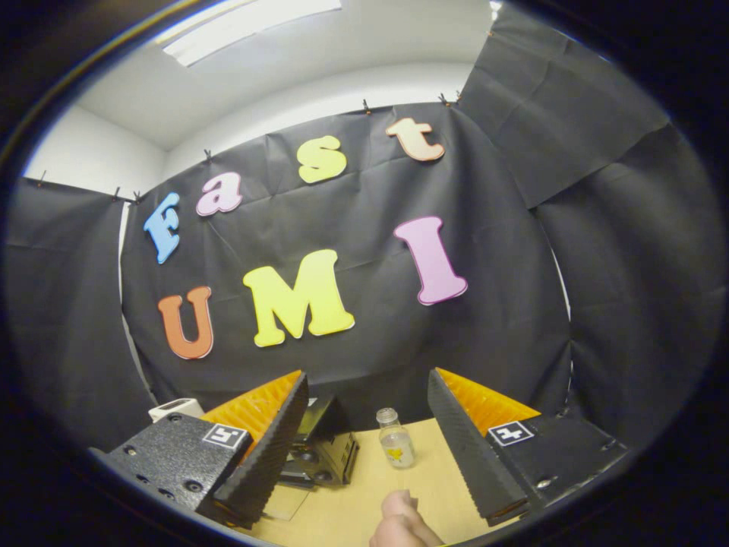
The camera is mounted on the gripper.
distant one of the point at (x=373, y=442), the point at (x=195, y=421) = The point at (x=373, y=442).
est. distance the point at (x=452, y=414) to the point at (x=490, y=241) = 29in.
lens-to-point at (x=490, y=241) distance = 28in.
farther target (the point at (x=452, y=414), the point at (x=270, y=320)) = The point at (x=270, y=320).
